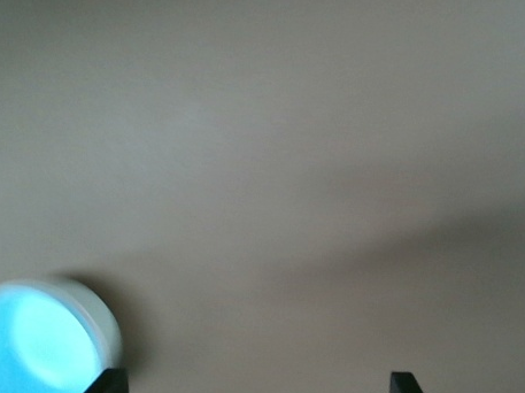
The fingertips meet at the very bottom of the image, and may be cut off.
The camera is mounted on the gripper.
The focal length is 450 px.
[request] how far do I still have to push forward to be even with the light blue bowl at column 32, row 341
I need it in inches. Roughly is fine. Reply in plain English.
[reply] 9 inches along the approach axis.
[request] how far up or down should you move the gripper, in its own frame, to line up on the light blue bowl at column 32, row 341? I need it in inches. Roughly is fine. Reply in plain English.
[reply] Shift 3 inches down.
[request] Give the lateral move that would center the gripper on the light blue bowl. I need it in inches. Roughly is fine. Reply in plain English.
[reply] It comes to 9 inches to the left.
